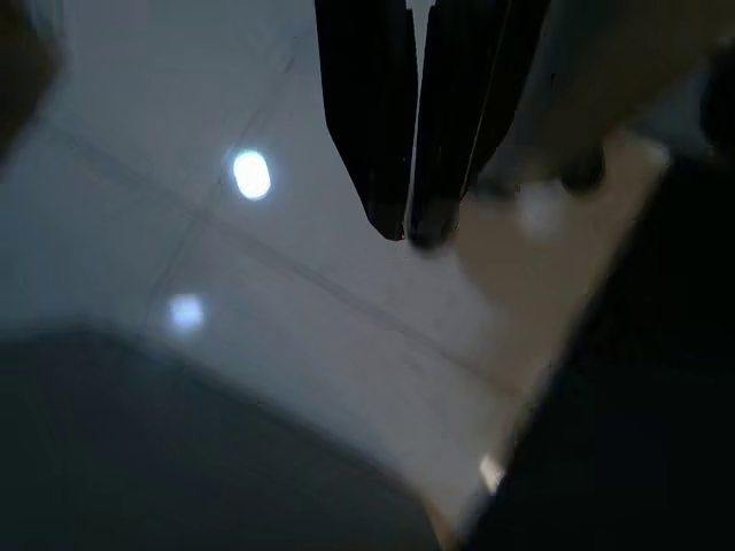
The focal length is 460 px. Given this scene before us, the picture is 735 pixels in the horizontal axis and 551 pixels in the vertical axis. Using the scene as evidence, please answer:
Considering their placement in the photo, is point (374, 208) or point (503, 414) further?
point (503, 414)

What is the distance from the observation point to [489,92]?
0.071 meters

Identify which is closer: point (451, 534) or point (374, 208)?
point (374, 208)

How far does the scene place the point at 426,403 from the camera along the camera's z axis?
64.6 centimetres

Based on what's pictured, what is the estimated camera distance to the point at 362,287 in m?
0.631

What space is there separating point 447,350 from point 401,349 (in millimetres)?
65

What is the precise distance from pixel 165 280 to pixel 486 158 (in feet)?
2.045

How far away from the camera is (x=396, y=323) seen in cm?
63.6

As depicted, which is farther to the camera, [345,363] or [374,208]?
[345,363]

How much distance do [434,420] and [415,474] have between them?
83 mm

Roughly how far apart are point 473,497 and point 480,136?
687 mm

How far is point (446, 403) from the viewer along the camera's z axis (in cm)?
64.7

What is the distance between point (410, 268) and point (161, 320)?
35.3cm

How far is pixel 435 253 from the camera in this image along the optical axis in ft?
2.071

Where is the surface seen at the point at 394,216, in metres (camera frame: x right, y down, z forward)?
(0.005, -0.013, 0.090)

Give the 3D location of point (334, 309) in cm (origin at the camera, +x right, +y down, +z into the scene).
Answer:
(-4.6, 3.6, 63.2)

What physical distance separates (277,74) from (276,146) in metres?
0.097

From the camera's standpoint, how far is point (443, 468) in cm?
65.2

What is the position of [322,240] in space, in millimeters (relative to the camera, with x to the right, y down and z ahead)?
(-63, -59, 625)

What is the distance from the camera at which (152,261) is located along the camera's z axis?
625mm

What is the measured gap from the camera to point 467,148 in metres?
0.077
